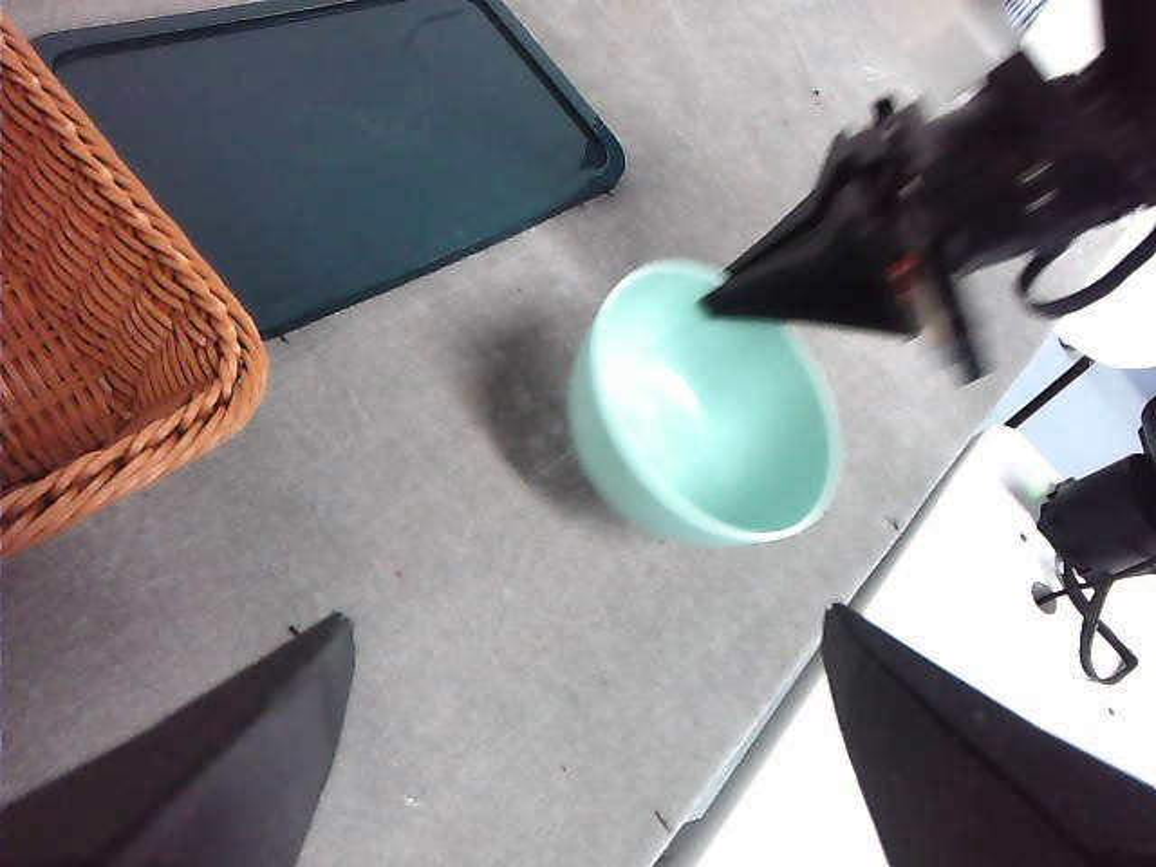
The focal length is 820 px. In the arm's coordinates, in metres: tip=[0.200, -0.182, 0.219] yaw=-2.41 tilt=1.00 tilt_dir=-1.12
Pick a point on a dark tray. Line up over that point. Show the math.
Dark tray: pixel (345, 145)
Spot straight below the gripper: (367, 825)
Gap right in the image ≈ -0.056 m
Gap up in the image ≈ 0.294 m
Image right, in the arm's axes = (cos(yaw), sin(yaw)) = (cos(-2.41), sin(-2.41)) = (-0.744, -0.668)
Image up, in the arm's axes = (-sin(yaw), cos(yaw)) = (0.668, -0.744)
Move = gap right × image right + gap up × image up = -0.056 × (-0.744, -0.668) + 0.294 × (0.668, -0.744) = (0.238, -0.181) m
Target = tip + move = (0.200, -0.182) + (0.238, -0.181) = (0.438, -0.363) m
Length of the move = √(0.238² + (-0.181)²) = 0.299 m
Lined up before the move (within 0.02 m)? 0.299 ≥ 0.02, so no
